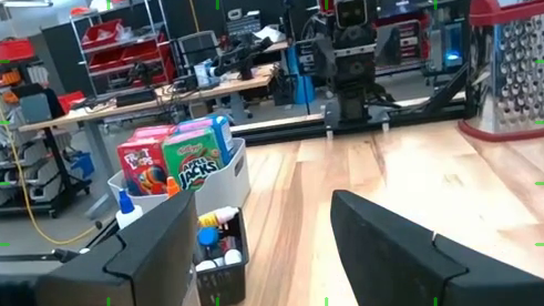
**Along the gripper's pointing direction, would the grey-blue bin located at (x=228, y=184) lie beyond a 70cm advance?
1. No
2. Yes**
1. No

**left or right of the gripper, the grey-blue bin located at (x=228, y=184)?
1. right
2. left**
2. left

